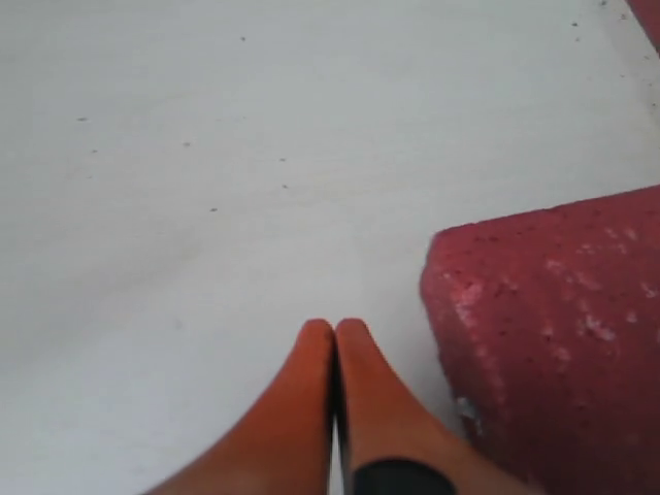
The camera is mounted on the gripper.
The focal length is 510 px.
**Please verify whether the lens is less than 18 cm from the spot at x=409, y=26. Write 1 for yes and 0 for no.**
0

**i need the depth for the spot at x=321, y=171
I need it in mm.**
217 mm

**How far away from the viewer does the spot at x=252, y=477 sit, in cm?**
6.1 cm

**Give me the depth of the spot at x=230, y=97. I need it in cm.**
23.6 cm

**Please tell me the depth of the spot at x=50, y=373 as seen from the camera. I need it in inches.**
7.2 in

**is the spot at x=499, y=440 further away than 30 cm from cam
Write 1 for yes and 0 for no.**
0

